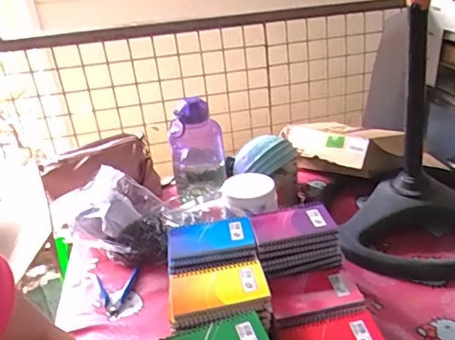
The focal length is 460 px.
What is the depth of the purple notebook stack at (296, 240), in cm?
76.4
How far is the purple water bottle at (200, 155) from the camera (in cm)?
107.3
